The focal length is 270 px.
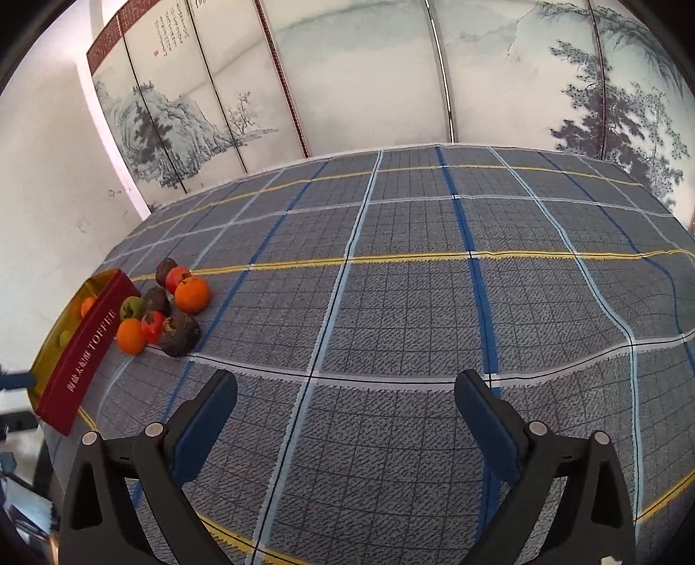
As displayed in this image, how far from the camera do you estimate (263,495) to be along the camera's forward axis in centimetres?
10.6

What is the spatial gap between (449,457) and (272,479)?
0.299 ft

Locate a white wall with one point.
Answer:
(52,165)

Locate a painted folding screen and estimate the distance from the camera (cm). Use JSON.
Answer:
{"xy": [348, 87], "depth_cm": 63.4}

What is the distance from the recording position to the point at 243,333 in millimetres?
195

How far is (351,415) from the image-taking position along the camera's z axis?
0.435 feet

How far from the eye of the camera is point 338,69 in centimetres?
59.3

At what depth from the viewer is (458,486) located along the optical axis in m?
0.09

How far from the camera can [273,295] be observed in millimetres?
217

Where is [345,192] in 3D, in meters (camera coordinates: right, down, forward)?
(-0.001, -0.137, 0.336)

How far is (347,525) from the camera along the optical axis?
9.0 cm

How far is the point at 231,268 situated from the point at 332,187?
0.620 feet

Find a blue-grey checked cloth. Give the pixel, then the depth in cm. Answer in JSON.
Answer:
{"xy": [413, 304], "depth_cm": 17.7}

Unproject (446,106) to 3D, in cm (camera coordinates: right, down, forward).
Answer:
(29.6, -55.5, 60.0)

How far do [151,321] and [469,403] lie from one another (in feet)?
0.80

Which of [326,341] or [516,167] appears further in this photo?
[516,167]

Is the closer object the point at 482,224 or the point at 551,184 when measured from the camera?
the point at 482,224

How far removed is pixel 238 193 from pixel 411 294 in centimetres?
43.3

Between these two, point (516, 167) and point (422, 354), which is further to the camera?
point (516, 167)

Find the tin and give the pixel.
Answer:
(89, 343)

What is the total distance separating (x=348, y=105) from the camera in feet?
2.24
